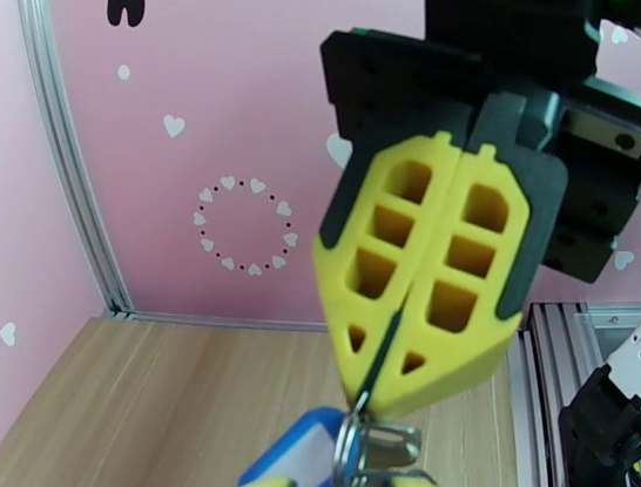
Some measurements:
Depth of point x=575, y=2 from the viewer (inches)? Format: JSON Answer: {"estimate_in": 3.0}
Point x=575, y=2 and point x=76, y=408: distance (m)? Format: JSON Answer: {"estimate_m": 0.740}
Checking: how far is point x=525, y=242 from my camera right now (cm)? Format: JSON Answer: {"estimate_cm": 10.4}
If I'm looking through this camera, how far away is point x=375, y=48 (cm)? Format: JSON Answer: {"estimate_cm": 13.2}
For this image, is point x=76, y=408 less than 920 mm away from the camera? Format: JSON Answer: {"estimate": true}
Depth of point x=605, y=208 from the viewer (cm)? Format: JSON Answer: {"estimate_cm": 13.5}
